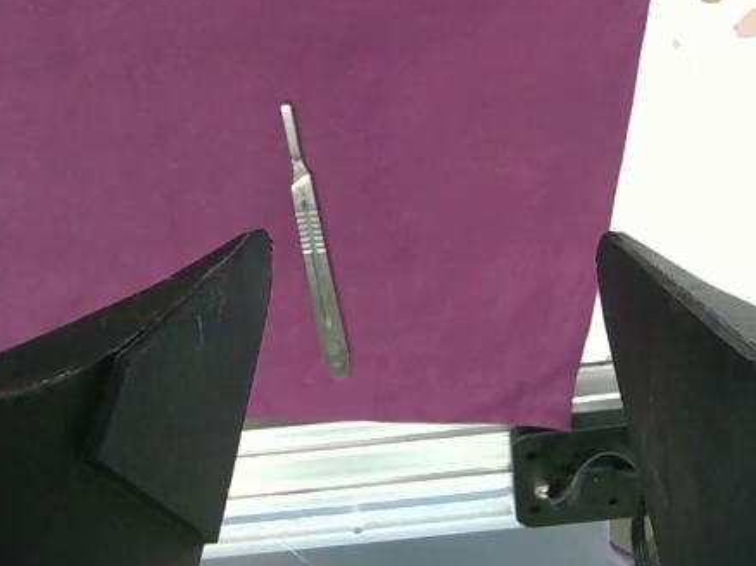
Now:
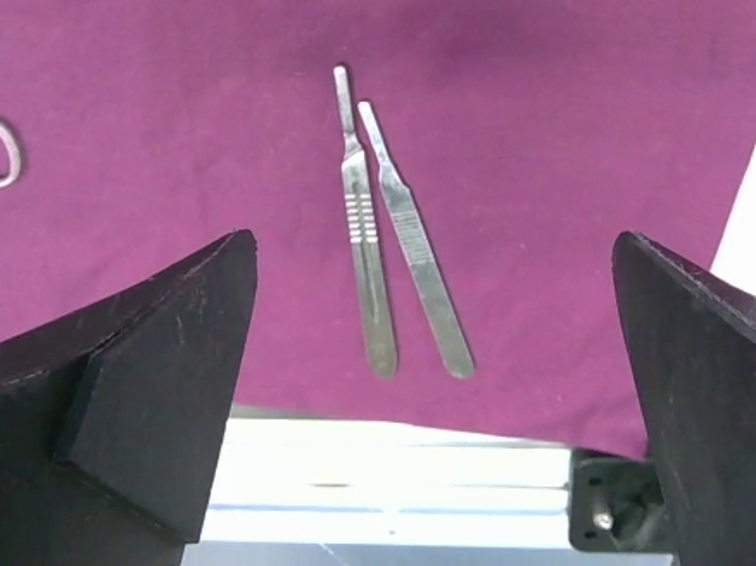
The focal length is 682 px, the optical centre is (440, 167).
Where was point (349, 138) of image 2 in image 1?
[296, 164]
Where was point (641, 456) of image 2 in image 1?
[567, 426]
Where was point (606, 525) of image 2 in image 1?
[545, 495]
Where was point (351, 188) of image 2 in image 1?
[300, 207]
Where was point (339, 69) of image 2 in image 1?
[285, 107]
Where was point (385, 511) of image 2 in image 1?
[350, 511]
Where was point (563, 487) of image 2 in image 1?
[507, 468]
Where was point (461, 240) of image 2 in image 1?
[396, 245]
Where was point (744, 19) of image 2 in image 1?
[600, 47]
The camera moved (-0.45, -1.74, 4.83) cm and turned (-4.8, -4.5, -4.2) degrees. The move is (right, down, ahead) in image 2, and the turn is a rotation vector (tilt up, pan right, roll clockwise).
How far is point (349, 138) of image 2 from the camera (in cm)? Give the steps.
Same point in image 1: (296, 164)
Lens distortion: small
With the camera's turn undone = (296, 164) rotated by (4.8, 4.5, 4.2) degrees = (353, 99)
Disparity in y = 99 - 138 = -39 px
Pixels from centre = 99 - 167 = -68 px
Depth = (focal length * move down - pixels from centre * move ahead) / disparity = (682 * (-1.74) - (-68) * 4.83) / (-39) = (-1186.68 - (-328.44)) / (-39) = -858.24 / (-39) = 22.0 cm
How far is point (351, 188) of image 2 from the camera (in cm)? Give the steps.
Same point in image 1: (300, 207)
Lens distortion: small
With the camera's turn undone = (300, 207) rotated by (4.8, 4.5, 4.2) degrees = (355, 141)
Disparity in y = 141 - 188 = -47 px
Pixels from centre = 141 - 167 = -26 px
Depth = (focal length * move down - pixels from centre * move ahead) / disparity = (682 * (-1.74) - (-26) * 4.83) / (-47) = (-1186.68 - (-125.58)) / (-47) = -1061.1 / (-47) = 22.6 cm
